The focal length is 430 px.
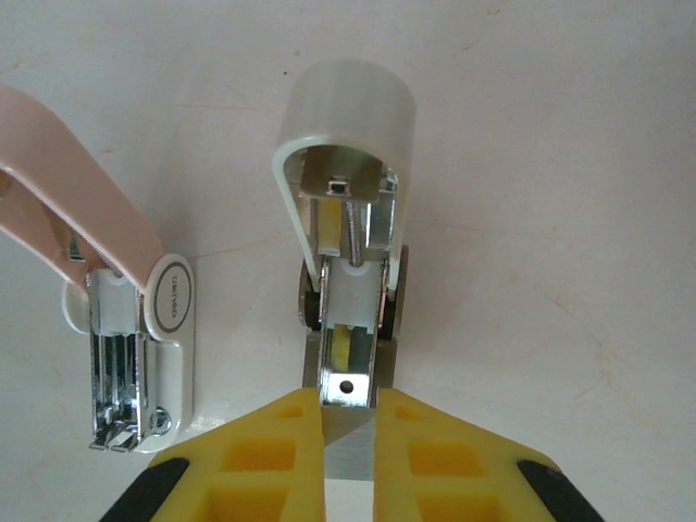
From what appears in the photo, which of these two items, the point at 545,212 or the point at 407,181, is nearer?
the point at 407,181

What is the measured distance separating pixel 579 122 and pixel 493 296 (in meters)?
0.056

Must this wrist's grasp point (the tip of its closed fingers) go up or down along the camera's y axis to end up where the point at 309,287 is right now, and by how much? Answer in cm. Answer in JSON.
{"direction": "up", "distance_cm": 2.7}

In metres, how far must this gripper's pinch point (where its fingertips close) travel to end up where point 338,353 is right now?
0.024

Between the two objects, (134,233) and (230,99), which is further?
(230,99)

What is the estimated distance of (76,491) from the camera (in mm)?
151

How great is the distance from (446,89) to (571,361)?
0.293 ft

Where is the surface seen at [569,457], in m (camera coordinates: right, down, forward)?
(0.069, 0.060, 0.130)

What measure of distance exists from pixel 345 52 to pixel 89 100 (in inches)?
3.35

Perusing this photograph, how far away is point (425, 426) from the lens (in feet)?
0.245

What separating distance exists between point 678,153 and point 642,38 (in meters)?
0.034

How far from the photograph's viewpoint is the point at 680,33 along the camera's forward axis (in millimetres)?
117

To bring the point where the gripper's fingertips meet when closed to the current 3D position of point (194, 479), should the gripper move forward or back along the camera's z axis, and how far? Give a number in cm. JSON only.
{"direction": "back", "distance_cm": 3.5}

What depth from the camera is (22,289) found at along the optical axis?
14.7cm

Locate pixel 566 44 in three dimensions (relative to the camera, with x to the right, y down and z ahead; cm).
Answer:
(6.3, -6.2, 12.1)

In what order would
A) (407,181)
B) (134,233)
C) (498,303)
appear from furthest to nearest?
(498,303), (134,233), (407,181)

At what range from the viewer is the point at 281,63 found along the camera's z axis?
13.1cm

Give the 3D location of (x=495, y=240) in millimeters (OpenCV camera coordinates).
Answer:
(45, -6, 127)

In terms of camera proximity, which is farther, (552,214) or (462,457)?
(552,214)

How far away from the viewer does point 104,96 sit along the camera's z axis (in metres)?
0.138

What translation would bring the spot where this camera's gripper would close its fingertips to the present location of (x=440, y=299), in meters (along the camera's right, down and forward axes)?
(0.028, -0.022, 0.037)

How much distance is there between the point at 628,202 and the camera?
122mm

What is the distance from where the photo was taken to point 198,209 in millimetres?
137

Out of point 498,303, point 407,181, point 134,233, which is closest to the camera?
point 407,181

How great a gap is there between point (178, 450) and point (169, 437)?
8.0cm

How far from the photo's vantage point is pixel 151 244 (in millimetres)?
116

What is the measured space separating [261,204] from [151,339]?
0.172 feet
